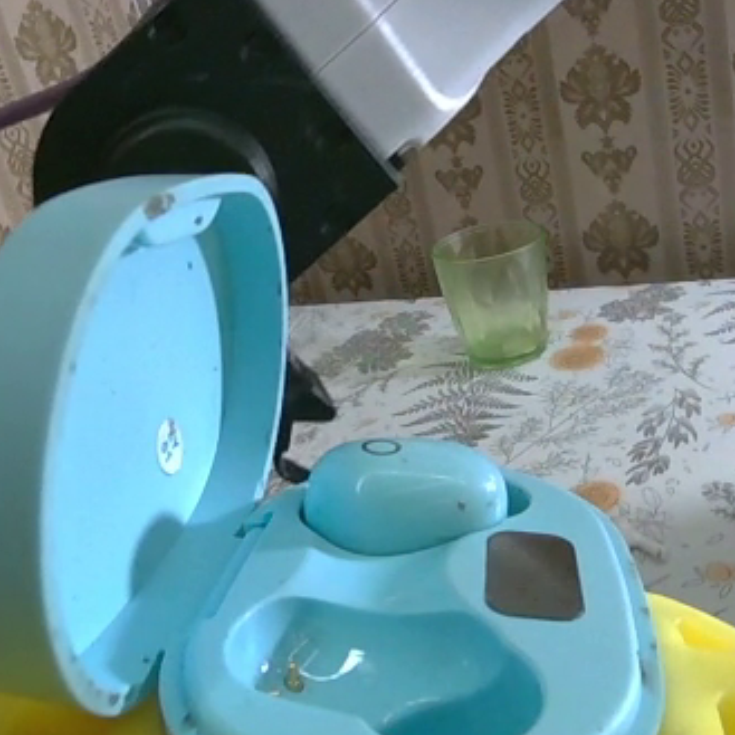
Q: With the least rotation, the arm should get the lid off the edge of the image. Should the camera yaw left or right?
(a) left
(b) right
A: b
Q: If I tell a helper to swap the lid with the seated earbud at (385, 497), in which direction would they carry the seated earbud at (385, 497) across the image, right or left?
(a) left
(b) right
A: a
